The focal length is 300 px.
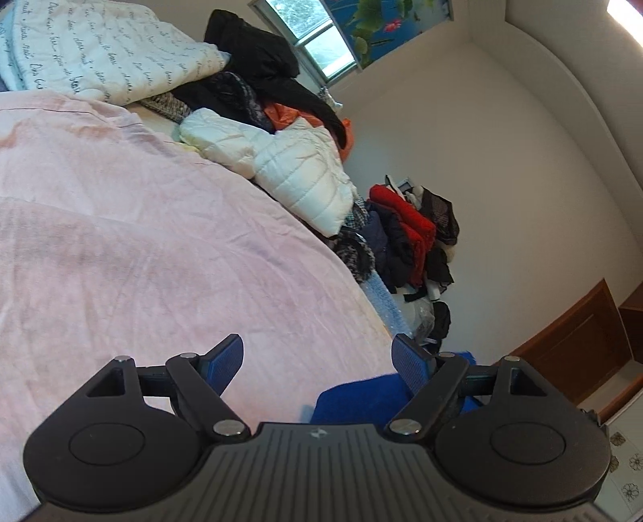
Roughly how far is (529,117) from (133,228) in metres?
3.174

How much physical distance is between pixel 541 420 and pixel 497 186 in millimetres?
2736

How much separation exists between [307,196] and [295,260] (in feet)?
0.717

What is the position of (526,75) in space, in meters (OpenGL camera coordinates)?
(2.023, 1.861, -1.920)

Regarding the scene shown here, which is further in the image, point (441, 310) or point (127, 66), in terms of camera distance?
point (441, 310)

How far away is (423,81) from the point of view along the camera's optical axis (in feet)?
8.077

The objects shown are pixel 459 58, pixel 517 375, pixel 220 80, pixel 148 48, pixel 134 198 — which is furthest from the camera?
pixel 459 58

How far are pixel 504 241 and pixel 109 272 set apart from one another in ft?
8.656

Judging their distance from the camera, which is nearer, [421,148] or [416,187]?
[416,187]

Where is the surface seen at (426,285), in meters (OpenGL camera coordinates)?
(0.769, -0.128, -2.037)

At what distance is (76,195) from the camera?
0.220 m

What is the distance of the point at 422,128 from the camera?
2472 mm

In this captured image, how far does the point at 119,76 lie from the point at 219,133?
26.2cm

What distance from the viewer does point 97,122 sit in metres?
0.288

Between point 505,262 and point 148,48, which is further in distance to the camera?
point 505,262

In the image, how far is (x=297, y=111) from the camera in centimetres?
80.1

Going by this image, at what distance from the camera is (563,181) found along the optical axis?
1953 mm

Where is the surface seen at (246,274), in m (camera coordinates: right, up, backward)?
(-0.099, -0.009, -0.409)

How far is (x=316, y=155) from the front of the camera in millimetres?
759

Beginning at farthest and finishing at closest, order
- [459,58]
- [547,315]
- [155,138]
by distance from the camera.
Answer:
1. [459,58]
2. [547,315]
3. [155,138]

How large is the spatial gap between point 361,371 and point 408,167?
2.383 meters

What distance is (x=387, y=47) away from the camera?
2051mm

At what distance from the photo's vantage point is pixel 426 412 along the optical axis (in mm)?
65
